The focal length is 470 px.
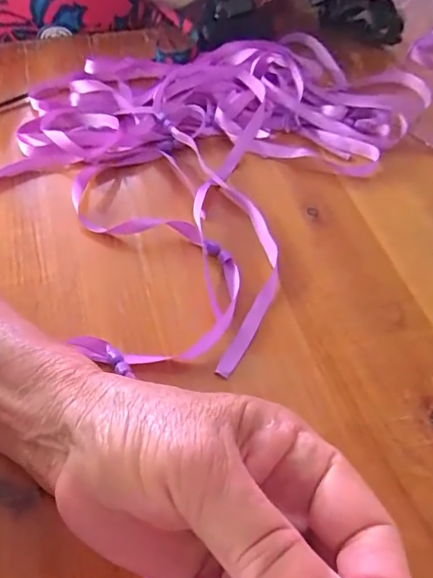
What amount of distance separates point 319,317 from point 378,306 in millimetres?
38

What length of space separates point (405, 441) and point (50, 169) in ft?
1.02

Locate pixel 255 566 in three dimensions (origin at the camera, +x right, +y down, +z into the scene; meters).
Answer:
(0.010, 0.074, 0.118)

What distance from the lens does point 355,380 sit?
27.6 centimetres

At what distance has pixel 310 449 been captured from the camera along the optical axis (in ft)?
0.50

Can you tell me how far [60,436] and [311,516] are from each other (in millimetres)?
89

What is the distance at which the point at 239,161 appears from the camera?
39.6cm

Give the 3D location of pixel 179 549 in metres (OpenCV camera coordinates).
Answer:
(-0.013, 0.088, 0.148)

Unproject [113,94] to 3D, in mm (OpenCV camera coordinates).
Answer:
(-88, -158, 404)

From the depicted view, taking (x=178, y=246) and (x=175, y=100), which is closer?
(x=178, y=246)

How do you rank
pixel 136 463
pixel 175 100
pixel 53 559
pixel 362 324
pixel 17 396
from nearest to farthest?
pixel 136 463 → pixel 17 396 → pixel 53 559 → pixel 362 324 → pixel 175 100

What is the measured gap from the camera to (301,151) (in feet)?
1.32

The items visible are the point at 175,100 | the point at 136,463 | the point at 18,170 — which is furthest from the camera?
the point at 175,100

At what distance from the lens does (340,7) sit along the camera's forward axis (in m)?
0.54

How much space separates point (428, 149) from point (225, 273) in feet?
0.76

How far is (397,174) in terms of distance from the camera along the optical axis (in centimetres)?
39.7

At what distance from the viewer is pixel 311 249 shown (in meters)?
0.33

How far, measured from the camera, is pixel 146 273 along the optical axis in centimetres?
31.1

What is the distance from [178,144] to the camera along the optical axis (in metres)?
0.39

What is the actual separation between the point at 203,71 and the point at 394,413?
31.4 cm

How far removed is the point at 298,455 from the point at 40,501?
0.452ft

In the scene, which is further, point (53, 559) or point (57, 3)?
point (57, 3)

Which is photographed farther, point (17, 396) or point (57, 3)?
point (57, 3)
